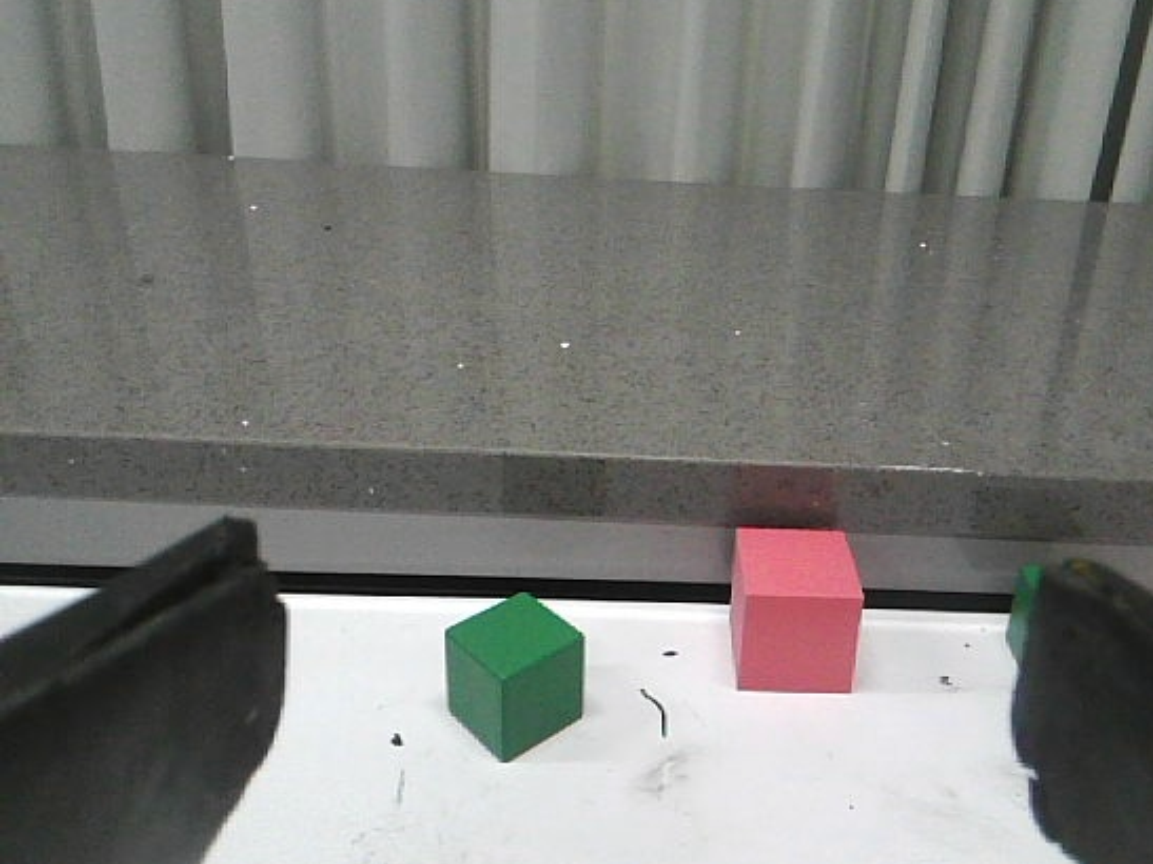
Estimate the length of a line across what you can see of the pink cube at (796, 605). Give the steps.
Actual size ≈ 8.1 cm
Opposite edges: (794, 691), (798, 533)
Apparent size = √((798 - 794)² + (691 - 533)²) = 158 px
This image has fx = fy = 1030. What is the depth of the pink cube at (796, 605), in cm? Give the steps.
Distance = focal length · actual size / apparent size = 1030 · 8.1 / 158 = 52.8 cm
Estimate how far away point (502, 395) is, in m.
0.62
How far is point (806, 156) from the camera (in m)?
1.10
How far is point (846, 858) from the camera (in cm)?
44.1
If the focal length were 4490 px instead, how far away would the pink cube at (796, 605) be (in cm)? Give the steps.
Distance = focal length · actual size / apparent size = 4490 · 8.1 / 158 = 230.2 cm
